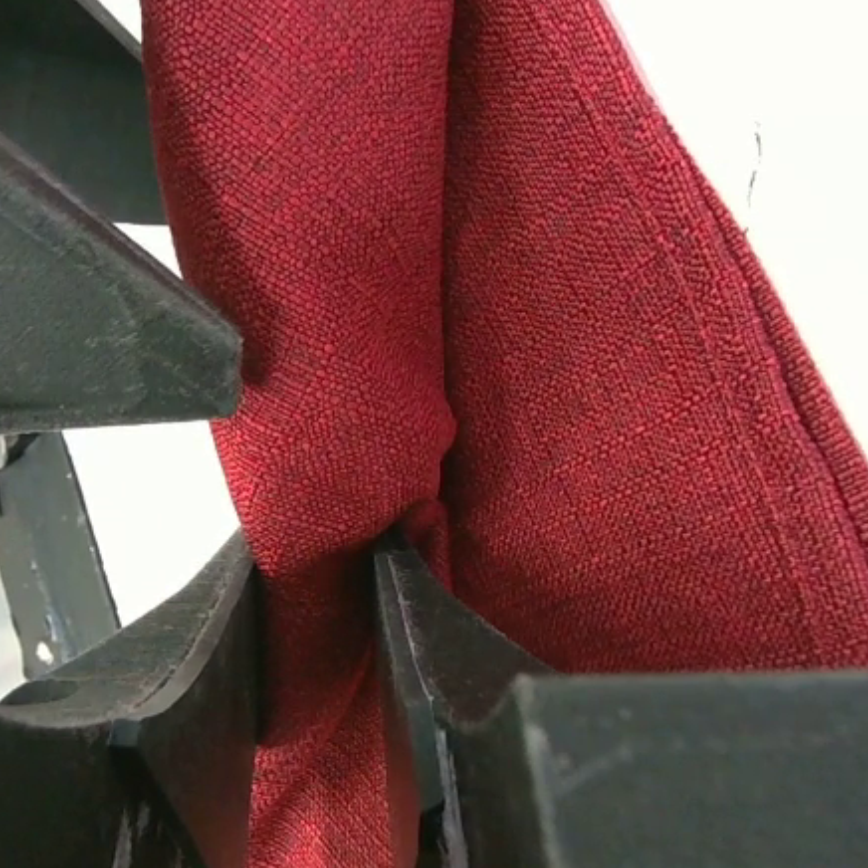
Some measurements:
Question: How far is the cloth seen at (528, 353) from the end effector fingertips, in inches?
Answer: approx 2.1 inches

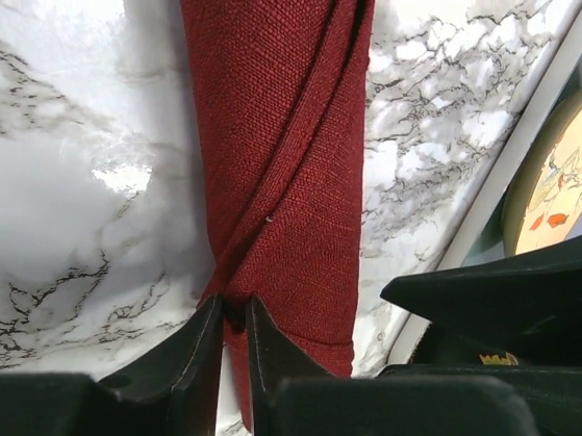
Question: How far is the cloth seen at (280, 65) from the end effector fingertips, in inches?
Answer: approx 3.2 inches

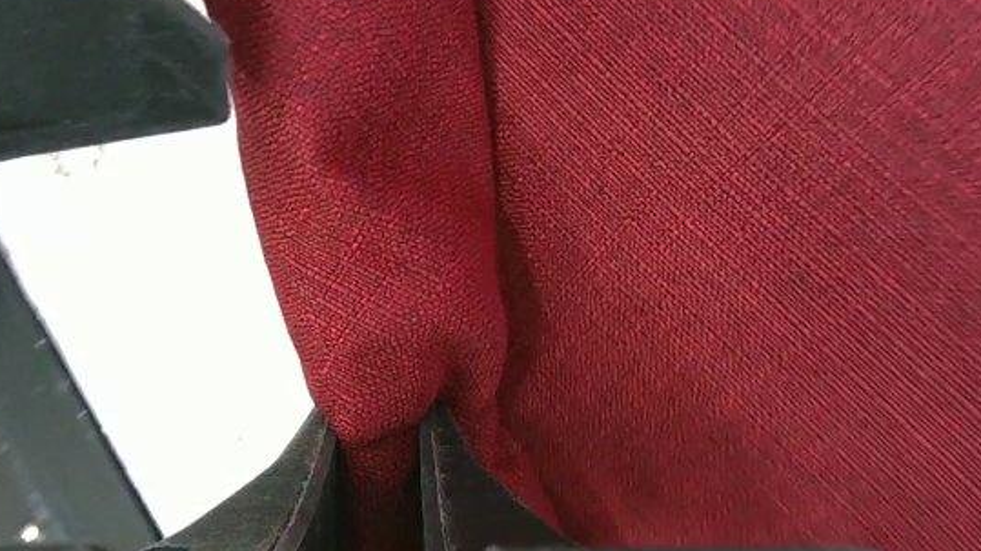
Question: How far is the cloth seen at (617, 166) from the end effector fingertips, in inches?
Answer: approx 2.7 inches

